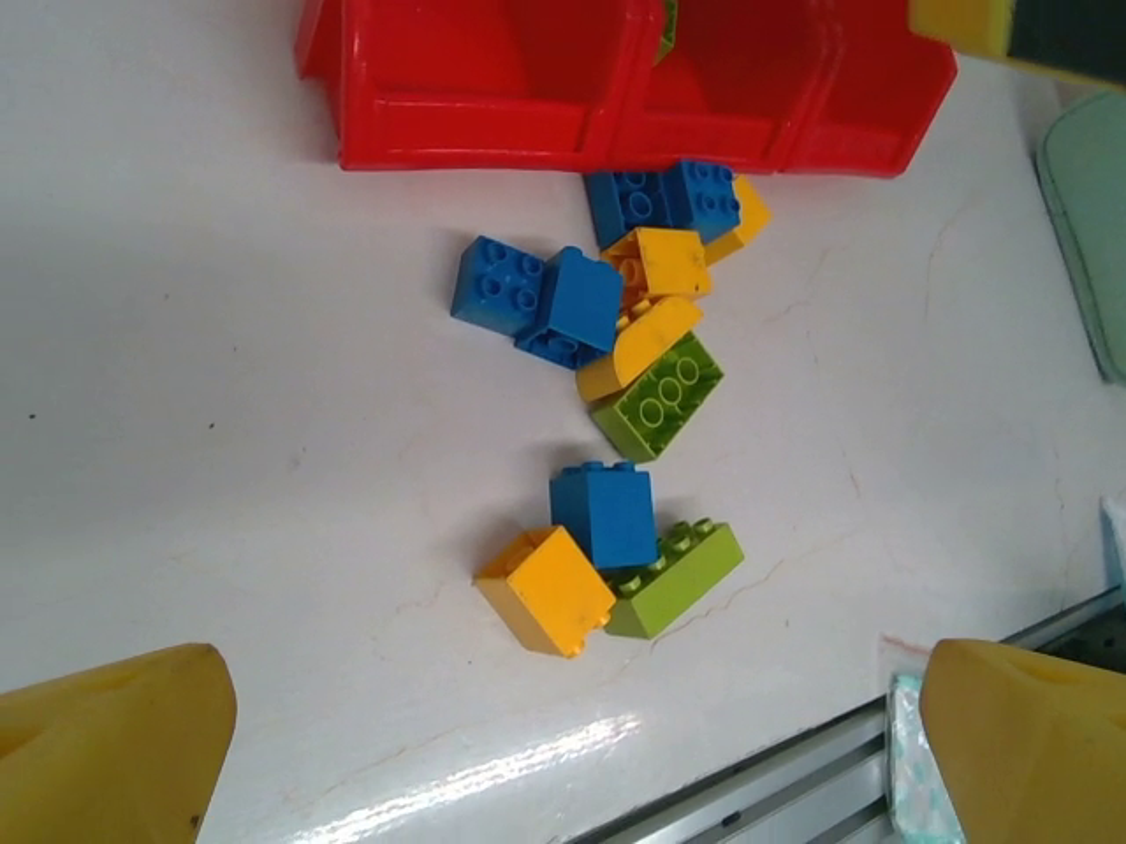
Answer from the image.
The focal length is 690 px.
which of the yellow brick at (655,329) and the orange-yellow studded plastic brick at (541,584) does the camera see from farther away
the yellow brick
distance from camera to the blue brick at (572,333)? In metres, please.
0.285 m
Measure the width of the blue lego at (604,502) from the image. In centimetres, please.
4.2 cm
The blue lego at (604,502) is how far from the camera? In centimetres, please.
27.8 cm
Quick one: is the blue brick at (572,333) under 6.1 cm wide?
yep
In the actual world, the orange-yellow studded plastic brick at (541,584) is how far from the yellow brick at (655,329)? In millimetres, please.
123 mm
